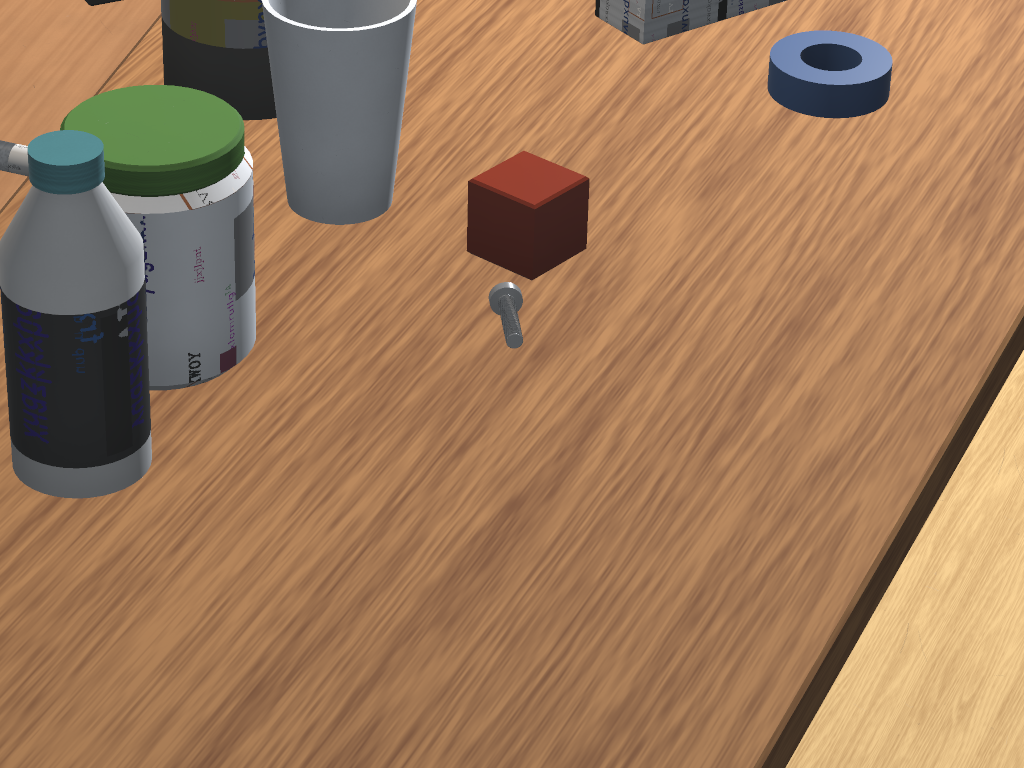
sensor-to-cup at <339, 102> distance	1.5 m.
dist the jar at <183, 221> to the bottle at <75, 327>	0.1 m.
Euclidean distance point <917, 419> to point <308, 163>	0.3 m.
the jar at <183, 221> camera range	1.3 m.
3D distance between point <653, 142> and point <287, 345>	0.3 m.
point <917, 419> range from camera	1.4 m.
